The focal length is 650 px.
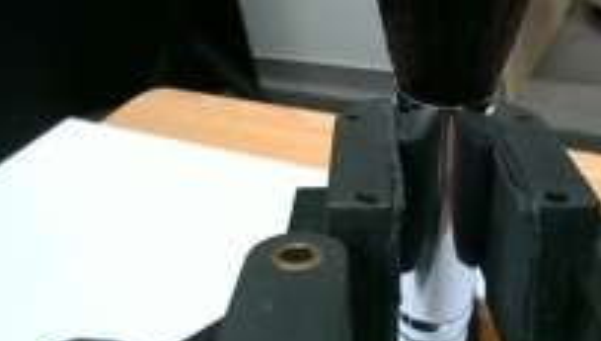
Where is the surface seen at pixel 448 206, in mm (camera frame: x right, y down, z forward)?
(22, 5, 93)

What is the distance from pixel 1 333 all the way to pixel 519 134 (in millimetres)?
396

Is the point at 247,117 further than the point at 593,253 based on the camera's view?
Yes

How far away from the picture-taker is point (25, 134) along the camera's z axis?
4.890 feet

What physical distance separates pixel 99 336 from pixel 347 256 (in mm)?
363

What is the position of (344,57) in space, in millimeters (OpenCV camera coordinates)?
(125, -308, 1742)

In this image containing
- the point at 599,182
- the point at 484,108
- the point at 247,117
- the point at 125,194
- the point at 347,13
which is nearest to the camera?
the point at 484,108

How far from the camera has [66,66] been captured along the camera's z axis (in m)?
1.525

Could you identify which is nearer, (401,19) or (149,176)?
(401,19)

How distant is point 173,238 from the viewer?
1.476ft

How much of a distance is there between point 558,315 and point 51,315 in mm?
389

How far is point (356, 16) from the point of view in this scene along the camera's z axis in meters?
1.644

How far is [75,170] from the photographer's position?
554mm

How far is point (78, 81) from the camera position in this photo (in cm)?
156.2

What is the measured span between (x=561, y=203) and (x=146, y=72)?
170.2 centimetres

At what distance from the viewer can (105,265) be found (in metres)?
0.444

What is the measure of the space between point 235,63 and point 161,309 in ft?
4.336

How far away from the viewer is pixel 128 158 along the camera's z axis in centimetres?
54.9

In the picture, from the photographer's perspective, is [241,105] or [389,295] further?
[241,105]

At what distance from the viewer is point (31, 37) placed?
56.85 inches

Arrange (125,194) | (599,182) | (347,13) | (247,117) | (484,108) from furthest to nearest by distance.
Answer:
(347,13) > (247,117) > (125,194) > (599,182) > (484,108)

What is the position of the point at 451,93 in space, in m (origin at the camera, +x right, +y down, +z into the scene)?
(0.022, -0.011, 0.090)
